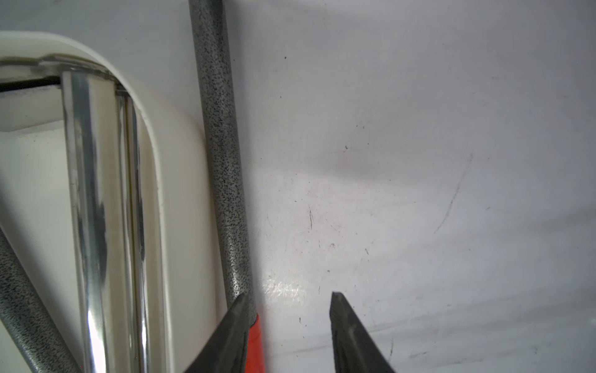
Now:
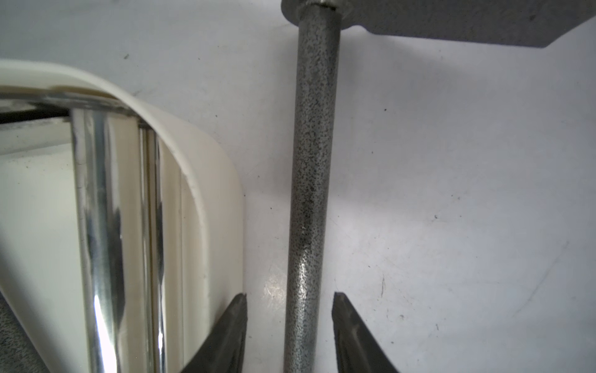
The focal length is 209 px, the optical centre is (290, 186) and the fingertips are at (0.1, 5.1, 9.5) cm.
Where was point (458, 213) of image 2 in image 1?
[366, 141]
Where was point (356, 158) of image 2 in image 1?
[268, 104]
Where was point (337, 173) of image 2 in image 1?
[254, 120]
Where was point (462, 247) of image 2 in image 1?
[375, 172]
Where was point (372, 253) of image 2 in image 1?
[296, 188]
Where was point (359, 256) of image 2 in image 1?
[285, 193]
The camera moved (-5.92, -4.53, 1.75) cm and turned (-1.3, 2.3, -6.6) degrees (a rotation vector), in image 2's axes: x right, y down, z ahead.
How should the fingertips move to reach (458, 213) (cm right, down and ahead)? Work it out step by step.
In image 1: (366, 141)
Lens distortion: small
With the camera's turn undone = (366, 141) rotated by (1.3, -2.3, 6.6) degrees = (362, 145)
Disparity in x = 362 − 458 = -96 px
Pixels from centre = 362 − 290 = 72 px
Depth = (focal length × move right − pixels from centre × move ahead) / disparity = (209 × (-5.92) − 72 × 1.75) / (-96) = (-1237.28 − 126) / (-96) = -1363.28 / (-96) = 14.2 cm
Right of the camera ≈ 11.5 cm
Down from the camera ≈ 1.7 cm
Offset = (right, down, depth) − fingertips = (11.5, 1.7, 14.2) − (0.1, 5.1, 9.5) = (11.4, -3.4, 4.7) cm
Between the fingers? no
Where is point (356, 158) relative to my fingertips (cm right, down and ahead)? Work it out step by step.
In image 1: (268, 104)
Lens distortion: small
With the camera's turn undone = (268, 104) rotated by (1.3, -2.3, 6.6) degrees = (269, 96)
Disparity in x = 269 − 356 = -87 px
Pixels from centre = 269 − 290 = -21 px
Depth = (focal length × move right − pixels from centre × move ahead) / disparity = (209 × (-5.92) − (-21) × 1.75) / (-87) = (-1237.28 − (-36.75)) / (-87) = -1200.53 / (-87) = 13.8 cm
Right of the camera ≈ 4.4 cm
Down from the camera ≈ -1.7 cm
Offset = (right, down, depth) − fingertips = (4.4, -1.7, 13.8) − (0.1, 5.1, 9.5) = (4.3, -6.8, 4.3) cm
Between the fingers? no
